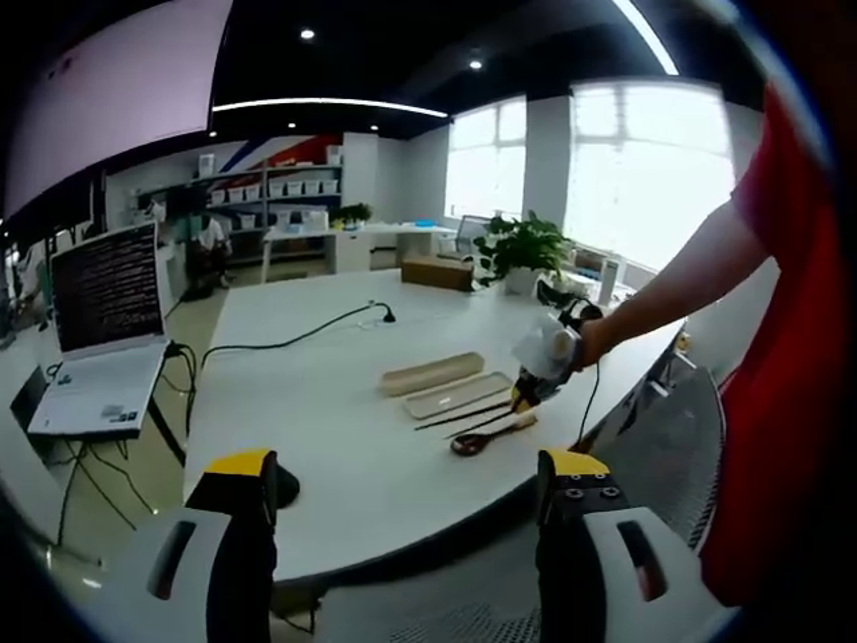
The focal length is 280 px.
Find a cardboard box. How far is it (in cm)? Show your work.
Location: (426, 271)
Edges: (402, 266), (471, 277)
Size in pixels = √((471 - 402)² + (277 - 266)²) = 70 px
True size ≈ 31.0 cm
Depth = focal length · true size / size in pixels = 280 · 31.0 / 70 = 124.0 cm
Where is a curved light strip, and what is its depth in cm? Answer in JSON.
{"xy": [391, 106], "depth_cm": 381.7}
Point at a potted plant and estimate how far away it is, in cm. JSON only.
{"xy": [525, 248], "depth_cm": 115.6}
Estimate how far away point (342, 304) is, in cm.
95.4
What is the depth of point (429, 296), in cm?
107.6
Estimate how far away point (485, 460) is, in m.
0.390
